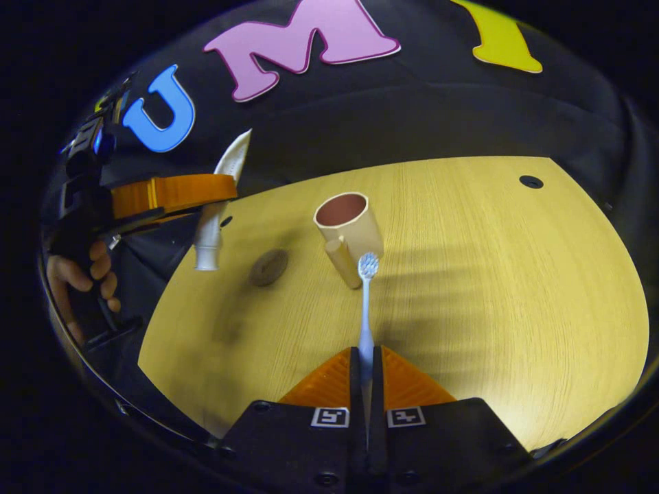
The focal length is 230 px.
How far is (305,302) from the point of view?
1.100 feet

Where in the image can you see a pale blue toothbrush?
(366, 301)

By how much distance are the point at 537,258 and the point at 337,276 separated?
319mm

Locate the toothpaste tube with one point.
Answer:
(215, 210)

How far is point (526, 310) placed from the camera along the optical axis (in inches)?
7.02

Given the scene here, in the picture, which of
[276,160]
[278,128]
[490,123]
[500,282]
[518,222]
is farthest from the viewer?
[276,160]

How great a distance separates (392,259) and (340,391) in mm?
268

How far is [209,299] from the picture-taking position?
0.44m

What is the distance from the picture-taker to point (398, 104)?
35.9cm

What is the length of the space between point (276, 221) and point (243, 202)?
30.0 cm

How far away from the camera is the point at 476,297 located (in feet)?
0.74

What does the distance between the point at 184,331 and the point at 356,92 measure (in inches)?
27.85

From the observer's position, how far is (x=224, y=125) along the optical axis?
1.451 feet

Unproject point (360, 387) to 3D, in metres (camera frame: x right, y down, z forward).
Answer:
(0.012, 0.076, 0.084)

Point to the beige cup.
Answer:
(346, 222)

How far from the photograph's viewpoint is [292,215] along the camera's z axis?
1.770 feet

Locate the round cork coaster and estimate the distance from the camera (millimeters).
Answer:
(268, 267), 433 millimeters

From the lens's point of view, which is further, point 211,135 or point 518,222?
point 211,135

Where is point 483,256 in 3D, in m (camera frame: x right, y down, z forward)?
(0.219, 0.014, 0.260)

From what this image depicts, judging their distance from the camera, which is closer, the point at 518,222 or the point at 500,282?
the point at 500,282

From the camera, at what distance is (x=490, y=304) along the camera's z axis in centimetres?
21.0
